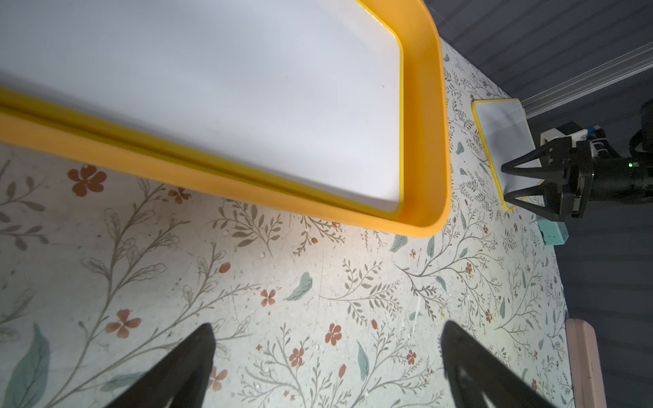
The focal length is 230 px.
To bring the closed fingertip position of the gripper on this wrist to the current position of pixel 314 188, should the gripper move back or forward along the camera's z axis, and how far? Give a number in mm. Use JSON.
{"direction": "forward", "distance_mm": 75}

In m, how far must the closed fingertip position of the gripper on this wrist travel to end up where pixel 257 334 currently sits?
0.094

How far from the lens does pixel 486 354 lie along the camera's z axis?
0.245ft

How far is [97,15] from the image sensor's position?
120 mm

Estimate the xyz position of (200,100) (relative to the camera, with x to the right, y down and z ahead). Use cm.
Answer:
(-7.6, -5.9, 13.9)

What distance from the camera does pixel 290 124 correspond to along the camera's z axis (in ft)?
0.559

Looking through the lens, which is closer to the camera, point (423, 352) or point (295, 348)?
point (295, 348)

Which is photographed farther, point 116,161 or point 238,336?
point 238,336

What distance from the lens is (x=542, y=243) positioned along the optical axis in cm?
51.6

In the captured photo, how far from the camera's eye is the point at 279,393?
0.545 ft

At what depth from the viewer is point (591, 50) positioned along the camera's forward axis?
19.61 inches

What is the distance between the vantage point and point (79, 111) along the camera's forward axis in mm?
108

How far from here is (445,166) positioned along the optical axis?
0.688 ft

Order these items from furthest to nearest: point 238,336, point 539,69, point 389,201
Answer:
point 539,69
point 389,201
point 238,336

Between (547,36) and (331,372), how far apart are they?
0.695 metres

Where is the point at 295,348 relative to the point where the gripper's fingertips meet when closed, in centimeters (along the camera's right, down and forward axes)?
(-2.4, 5.5, 8.3)

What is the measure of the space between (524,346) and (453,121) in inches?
14.75

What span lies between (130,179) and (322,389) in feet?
0.652

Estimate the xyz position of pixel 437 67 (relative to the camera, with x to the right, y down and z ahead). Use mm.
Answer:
(118, -134, 241)

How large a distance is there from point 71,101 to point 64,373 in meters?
0.125

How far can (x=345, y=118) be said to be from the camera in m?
0.202

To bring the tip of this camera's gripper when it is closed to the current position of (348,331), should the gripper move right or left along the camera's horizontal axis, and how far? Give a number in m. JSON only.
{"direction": "right", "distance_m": 0.020}

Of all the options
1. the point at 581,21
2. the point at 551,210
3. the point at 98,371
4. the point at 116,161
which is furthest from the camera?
the point at 581,21

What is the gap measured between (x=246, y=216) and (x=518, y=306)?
1.580 feet

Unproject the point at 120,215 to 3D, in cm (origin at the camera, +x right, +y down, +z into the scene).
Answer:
(-12.3, 0.6, 13.6)

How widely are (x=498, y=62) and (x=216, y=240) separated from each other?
689 mm

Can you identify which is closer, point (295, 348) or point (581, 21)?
point (295, 348)
